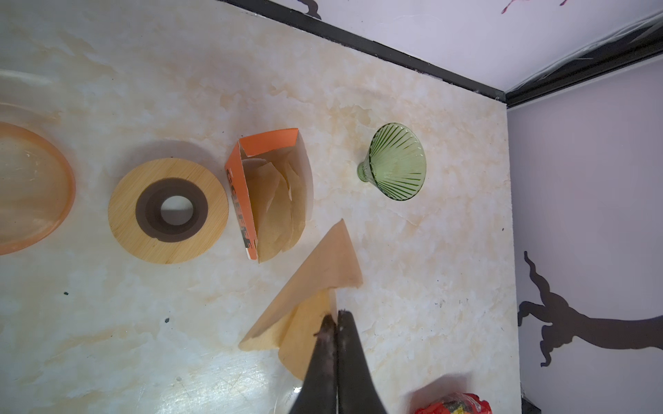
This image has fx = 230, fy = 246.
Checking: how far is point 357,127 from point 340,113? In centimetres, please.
3.5
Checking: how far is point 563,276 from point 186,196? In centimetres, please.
75.6
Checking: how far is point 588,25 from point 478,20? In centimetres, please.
21.8
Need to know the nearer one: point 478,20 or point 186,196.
point 186,196
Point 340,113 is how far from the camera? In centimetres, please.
35.8
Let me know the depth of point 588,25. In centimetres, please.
42.2
